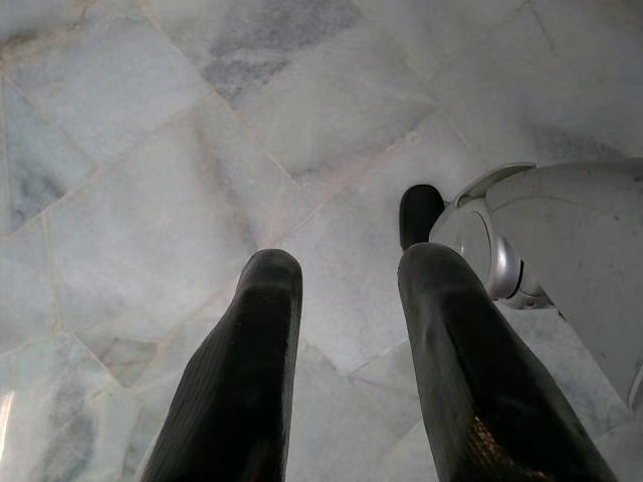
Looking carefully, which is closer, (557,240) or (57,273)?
(557,240)

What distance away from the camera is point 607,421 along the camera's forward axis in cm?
66.2

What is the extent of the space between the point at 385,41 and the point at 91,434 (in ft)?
2.663

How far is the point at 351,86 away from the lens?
62.8cm

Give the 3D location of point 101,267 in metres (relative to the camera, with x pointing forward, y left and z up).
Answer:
(0.675, 0.370, -0.047)

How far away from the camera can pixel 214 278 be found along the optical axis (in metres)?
0.667

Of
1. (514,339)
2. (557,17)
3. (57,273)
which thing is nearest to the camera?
(514,339)

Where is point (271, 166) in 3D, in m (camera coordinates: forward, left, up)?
(0.645, 0.083, 0.115)

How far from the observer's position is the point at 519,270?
278 mm

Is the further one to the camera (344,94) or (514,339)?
(344,94)

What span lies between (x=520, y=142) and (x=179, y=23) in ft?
1.842

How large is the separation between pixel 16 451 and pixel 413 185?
815mm

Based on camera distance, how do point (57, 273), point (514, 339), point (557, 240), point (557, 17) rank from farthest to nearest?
1. point (57, 273)
2. point (557, 17)
3. point (557, 240)
4. point (514, 339)

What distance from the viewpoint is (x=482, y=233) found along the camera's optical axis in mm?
290

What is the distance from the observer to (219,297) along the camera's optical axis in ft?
2.198

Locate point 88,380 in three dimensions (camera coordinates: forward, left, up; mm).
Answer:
(691, 402, -240)

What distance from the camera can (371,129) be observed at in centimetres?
63.2

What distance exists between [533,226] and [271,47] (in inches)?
21.20

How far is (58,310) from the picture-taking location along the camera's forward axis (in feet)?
2.239

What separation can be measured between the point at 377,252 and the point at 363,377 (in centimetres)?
20.5

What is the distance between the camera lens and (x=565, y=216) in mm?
194

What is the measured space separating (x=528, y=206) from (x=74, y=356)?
2.431ft

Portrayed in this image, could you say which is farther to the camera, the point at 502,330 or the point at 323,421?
the point at 323,421
